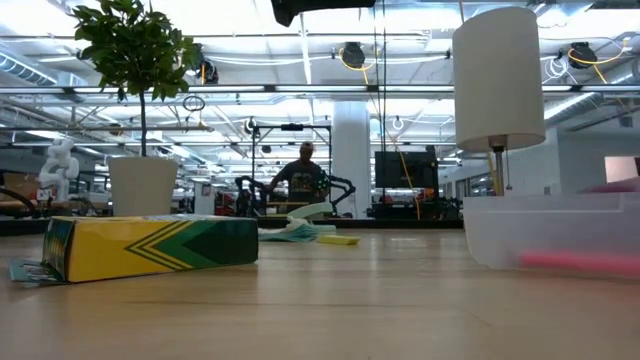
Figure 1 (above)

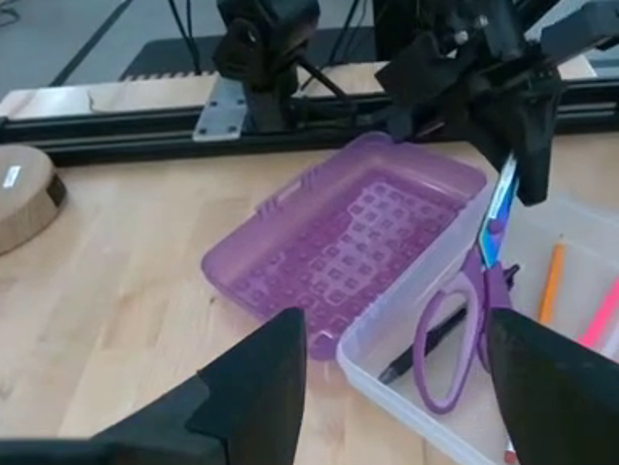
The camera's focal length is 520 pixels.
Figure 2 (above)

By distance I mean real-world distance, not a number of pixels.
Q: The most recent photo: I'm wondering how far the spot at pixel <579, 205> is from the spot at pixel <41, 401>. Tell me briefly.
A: Approximately 413 millimeters.
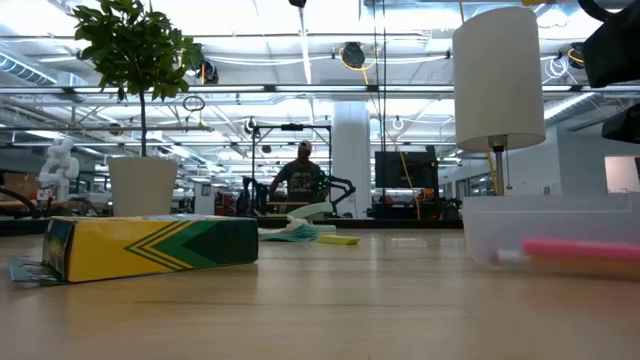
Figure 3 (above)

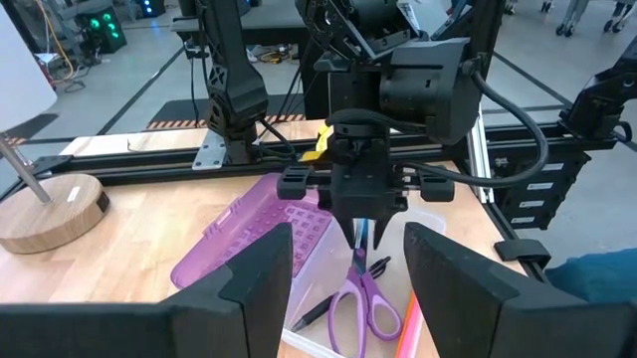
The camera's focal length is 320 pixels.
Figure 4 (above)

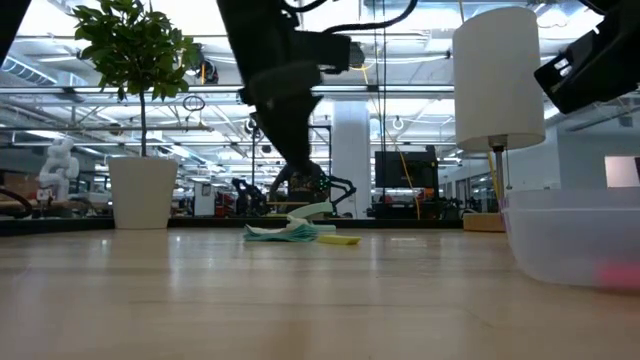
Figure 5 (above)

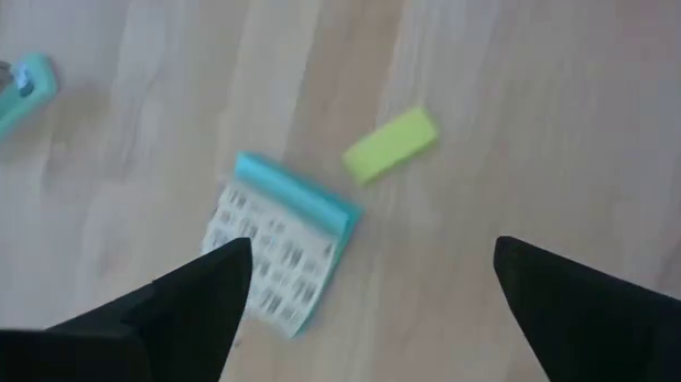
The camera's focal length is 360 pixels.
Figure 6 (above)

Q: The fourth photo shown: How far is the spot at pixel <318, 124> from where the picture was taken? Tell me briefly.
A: Approximately 665 millimeters.
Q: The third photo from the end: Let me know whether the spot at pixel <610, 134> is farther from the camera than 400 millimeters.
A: yes
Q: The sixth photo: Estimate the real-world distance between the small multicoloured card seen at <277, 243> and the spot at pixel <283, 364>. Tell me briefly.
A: Around 70 millimeters.
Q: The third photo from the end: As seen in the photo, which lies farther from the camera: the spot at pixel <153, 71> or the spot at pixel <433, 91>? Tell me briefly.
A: Farther: the spot at pixel <153, 71>
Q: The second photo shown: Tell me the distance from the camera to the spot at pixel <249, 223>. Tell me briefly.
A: About 420 millimeters from the camera.
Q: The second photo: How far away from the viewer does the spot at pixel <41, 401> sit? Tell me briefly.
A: Estimated at 368 millimeters.
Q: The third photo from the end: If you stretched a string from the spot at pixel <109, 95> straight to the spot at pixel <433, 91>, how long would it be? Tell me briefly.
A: approx 3613 millimeters
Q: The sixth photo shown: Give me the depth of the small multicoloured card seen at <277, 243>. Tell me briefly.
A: Approximately 190 millimeters.
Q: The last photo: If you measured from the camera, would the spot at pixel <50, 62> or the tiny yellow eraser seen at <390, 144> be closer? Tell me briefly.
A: Looks like the tiny yellow eraser seen at <390, 144>.
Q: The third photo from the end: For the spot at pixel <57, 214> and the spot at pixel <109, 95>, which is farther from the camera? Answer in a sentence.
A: The spot at pixel <109, 95> is farther.
